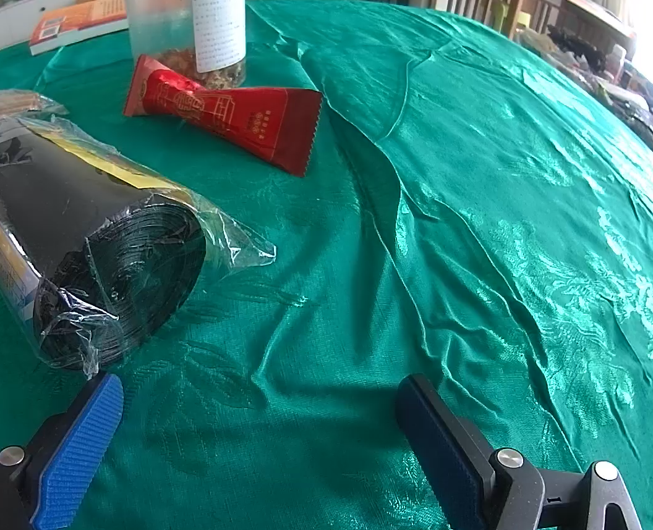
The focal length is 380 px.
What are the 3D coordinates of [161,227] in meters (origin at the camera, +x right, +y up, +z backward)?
(-0.042, 0.010, -0.091)

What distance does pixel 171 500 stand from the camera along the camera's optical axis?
0.281 ft

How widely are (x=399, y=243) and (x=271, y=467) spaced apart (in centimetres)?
10.0

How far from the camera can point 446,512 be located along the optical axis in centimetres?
7.5

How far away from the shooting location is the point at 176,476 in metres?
0.091

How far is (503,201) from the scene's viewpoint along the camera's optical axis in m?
0.196

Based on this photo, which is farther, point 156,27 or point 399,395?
point 156,27

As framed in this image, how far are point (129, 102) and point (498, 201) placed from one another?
23.1 cm

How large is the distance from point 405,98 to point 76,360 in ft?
0.858

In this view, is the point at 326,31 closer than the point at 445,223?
No

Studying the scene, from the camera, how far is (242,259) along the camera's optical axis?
142 millimetres

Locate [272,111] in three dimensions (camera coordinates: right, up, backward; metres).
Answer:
(-0.024, 0.075, -0.175)

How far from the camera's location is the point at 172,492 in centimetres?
8.7

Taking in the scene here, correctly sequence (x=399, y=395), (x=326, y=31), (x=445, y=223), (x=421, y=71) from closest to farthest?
(x=399, y=395) → (x=445, y=223) → (x=421, y=71) → (x=326, y=31)

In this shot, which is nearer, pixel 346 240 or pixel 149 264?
pixel 149 264

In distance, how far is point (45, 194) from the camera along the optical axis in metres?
0.084

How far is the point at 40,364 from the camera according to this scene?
0.334ft

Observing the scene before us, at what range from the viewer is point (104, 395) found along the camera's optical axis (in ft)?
0.281

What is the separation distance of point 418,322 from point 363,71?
231mm

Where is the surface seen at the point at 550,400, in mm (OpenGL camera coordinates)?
(88, -50, -122)

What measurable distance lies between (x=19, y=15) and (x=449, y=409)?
304.5 centimetres

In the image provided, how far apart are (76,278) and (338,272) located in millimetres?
94

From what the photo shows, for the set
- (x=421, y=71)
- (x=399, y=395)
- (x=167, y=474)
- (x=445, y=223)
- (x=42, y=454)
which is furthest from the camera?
(x=421, y=71)
